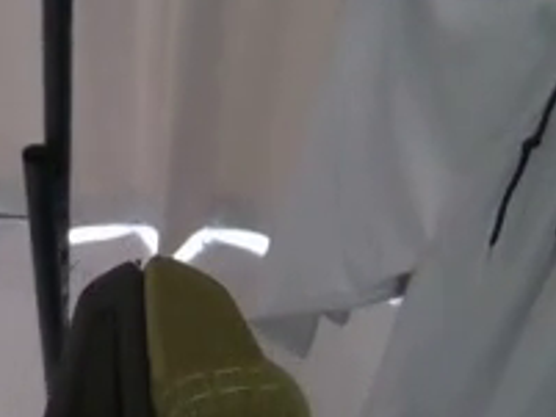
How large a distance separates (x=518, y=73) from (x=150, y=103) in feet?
2.811

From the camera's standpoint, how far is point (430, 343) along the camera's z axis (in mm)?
848

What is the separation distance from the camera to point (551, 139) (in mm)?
676

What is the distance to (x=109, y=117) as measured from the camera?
1.477m

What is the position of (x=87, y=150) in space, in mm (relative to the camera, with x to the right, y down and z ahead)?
(-319, -100, 1517)

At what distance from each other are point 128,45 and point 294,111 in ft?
0.958

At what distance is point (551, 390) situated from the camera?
0.741m

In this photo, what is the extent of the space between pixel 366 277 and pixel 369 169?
0.351 feet

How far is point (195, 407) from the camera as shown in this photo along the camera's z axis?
74mm

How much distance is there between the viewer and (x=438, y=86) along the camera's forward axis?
2.396 ft

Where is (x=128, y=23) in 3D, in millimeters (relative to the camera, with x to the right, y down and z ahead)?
(-220, -271, 1353)

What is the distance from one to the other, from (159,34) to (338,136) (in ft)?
2.016

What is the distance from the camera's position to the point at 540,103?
26.48 inches

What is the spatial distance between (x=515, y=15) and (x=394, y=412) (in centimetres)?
42.1

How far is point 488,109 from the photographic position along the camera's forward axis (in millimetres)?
707

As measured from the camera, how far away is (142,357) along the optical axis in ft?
0.273

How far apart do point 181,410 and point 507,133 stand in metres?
0.652

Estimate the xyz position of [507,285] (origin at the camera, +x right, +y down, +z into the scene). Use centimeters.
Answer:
(17.2, 6.2, 75.3)
